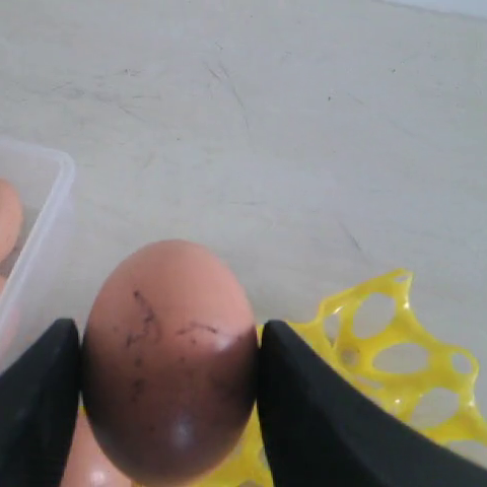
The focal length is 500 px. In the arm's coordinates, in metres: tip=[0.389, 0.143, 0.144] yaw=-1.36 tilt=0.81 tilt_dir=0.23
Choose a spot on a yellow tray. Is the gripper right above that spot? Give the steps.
Yellow tray: pixel (376, 349)
Going straight down, the gripper lands at: (170, 354)
Gap right in the image ≈ 0.105 m
Gap up in the image ≈ 0.031 m
Image right, in the arm's axes = (cos(yaw), sin(yaw)) = (cos(-1.36), sin(-1.36)) = (0.209, -0.978)
Image up, in the arm's axes = (-sin(yaw), cos(yaw)) = (0.978, 0.209)
Move = gap right × image right + gap up × image up = 0.105 × (0.209, -0.978) + 0.031 × (0.978, 0.209) = (0.052, -0.096) m
Target = tip + move = (0.389, 0.143) + (0.052, -0.096) = (0.441, 0.047) m
Distance to move = √(0.052² + (-0.096)²) = 0.109 m
Lined up (within 0.02 m)? 0.109 ≥ 0.02, so no
